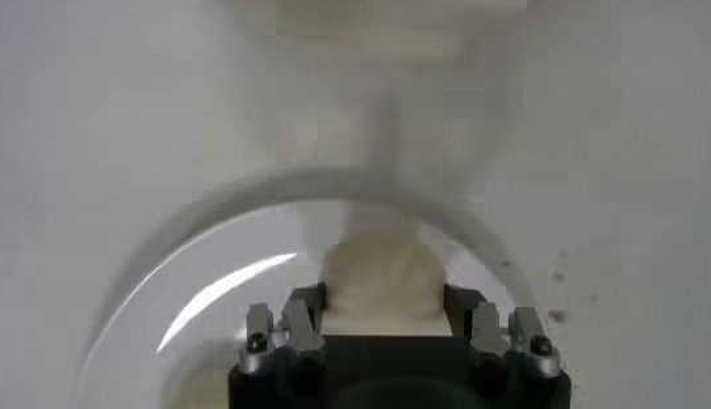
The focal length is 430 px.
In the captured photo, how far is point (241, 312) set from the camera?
294 mm

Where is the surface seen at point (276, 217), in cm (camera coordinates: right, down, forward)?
(-5.2, 0.9, 28.7)

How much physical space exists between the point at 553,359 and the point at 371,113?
0.710 feet

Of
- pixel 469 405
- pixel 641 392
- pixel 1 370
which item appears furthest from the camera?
pixel 641 392

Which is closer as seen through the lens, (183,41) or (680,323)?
(183,41)

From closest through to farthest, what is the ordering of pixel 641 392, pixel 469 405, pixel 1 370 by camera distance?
pixel 469 405 < pixel 1 370 < pixel 641 392

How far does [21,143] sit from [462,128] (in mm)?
308

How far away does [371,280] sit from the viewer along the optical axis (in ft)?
0.77

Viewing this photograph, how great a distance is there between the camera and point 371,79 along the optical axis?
31.9 cm

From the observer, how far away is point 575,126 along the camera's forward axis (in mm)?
335

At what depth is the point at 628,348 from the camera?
333 millimetres

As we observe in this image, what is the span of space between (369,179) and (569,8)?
213 millimetres

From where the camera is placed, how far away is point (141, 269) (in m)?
0.30

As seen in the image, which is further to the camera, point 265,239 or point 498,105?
point 498,105

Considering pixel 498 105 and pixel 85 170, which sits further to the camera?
pixel 498 105

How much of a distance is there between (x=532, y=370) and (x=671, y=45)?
0.34m

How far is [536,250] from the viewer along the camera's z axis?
1.076 feet

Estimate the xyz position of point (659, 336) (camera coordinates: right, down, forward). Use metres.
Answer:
(0.240, 0.104, 0.336)

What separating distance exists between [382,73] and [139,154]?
0.18 m

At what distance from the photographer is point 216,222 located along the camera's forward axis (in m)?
0.30

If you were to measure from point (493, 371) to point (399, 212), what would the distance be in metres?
0.15

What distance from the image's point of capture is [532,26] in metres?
0.33

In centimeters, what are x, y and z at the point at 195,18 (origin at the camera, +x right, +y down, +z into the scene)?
(-11.5, -13.3, 30.9)
